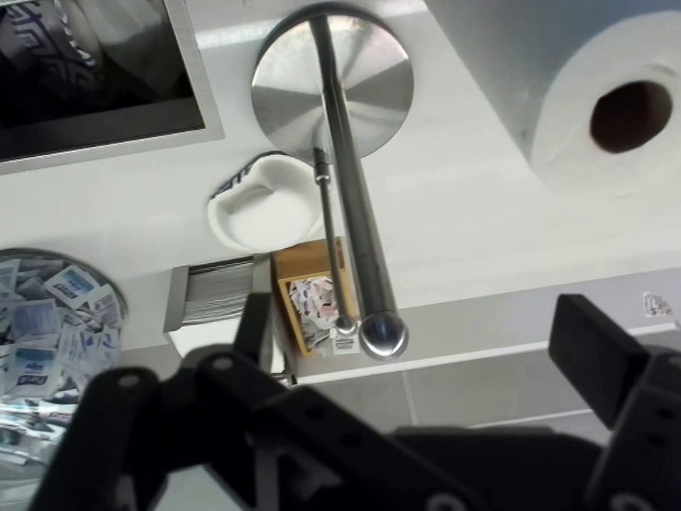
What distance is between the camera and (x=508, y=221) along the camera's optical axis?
72.0cm

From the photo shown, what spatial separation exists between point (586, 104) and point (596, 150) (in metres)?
0.033

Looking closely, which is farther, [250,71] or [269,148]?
[269,148]

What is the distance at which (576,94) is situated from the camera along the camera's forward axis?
0.868ft

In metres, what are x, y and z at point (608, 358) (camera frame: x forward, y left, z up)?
(0.133, -0.067, -0.026)

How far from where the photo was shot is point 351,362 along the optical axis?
0.765 m

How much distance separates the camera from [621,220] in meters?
0.747

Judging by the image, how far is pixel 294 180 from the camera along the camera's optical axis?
1.974 ft

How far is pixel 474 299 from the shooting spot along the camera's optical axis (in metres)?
0.833

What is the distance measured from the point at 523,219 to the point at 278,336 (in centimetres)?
36.7

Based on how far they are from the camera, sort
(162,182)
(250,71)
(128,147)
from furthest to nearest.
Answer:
1. (162,182)
2. (128,147)
3. (250,71)

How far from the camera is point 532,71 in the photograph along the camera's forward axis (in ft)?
0.894

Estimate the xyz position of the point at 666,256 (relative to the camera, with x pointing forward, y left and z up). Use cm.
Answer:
(81.5, -49.2, -0.2)

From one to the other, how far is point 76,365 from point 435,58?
20.70 inches

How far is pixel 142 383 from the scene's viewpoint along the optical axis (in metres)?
0.104

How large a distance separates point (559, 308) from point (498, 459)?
8.2cm

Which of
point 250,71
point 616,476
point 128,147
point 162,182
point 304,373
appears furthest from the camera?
point 304,373

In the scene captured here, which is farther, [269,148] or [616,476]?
[269,148]

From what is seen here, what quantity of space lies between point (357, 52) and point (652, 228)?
522 millimetres

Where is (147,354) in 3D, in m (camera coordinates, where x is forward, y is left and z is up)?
(0.815, 0.309, -0.158)

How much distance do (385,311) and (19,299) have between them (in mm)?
492

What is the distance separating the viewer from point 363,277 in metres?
0.349

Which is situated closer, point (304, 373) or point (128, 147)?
point (128, 147)
